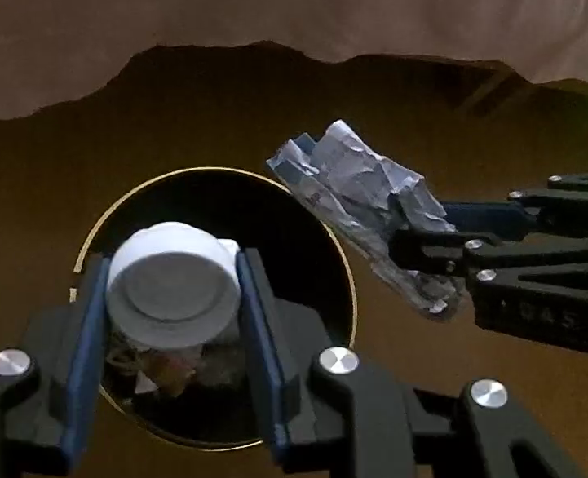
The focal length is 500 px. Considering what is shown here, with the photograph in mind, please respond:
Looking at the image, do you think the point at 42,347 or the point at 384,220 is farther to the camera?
the point at 384,220

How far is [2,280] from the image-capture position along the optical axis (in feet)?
1.821

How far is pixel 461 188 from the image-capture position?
88.4 cm

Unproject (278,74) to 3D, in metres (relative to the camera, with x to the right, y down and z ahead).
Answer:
(-0.020, -0.266, 0.790)

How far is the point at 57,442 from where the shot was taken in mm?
64

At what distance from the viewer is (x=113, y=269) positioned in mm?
107

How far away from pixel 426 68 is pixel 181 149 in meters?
0.539

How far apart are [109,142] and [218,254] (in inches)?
23.83

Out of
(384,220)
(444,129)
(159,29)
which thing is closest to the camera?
(384,220)

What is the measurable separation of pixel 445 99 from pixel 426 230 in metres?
0.808

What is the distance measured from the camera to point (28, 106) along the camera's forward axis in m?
0.411

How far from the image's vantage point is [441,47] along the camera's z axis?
573 mm

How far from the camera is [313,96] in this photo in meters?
0.806

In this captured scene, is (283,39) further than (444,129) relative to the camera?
No

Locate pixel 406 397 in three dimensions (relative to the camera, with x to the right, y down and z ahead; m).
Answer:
(0.020, 0.027, 0.083)

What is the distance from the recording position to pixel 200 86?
2.392ft

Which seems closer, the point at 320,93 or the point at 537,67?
the point at 537,67

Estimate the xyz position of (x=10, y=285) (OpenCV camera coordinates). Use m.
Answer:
(-0.349, 0.069, 0.558)

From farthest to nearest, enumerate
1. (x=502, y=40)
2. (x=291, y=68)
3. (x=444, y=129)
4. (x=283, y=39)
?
1. (x=444, y=129)
2. (x=291, y=68)
3. (x=502, y=40)
4. (x=283, y=39)

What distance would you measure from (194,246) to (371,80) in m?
0.825

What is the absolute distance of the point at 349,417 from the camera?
75mm

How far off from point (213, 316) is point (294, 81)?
0.730 m

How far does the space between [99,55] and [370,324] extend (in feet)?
1.773
